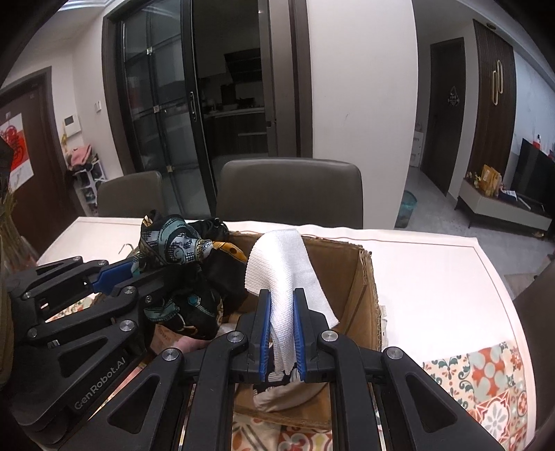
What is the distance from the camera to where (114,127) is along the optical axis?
1152 millimetres

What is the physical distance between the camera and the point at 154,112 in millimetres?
1159

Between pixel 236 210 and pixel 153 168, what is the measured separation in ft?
4.749

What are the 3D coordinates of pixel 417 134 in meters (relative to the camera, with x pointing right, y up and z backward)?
(2.055, 1.578, -2.448)

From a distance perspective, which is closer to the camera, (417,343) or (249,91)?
(417,343)

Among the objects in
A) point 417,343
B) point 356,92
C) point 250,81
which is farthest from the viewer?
point 250,81

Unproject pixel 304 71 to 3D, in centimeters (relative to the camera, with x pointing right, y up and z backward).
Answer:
(12.2, 86.1, -85.1)

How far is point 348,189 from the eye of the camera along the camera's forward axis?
0.476 metres

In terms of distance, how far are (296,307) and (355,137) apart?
117.6cm

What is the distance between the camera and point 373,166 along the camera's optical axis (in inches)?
43.98

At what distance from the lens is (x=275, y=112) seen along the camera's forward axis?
122.7 cm

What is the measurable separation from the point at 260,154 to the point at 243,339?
3.260 m

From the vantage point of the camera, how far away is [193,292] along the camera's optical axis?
13.7 centimetres

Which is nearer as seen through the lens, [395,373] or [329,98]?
[395,373]

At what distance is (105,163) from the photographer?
1352 mm

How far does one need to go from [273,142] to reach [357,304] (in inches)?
55.95

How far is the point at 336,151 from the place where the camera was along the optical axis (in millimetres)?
1109

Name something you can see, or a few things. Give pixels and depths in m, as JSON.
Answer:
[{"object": "white cloth", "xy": [282, 266], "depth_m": 0.123}]
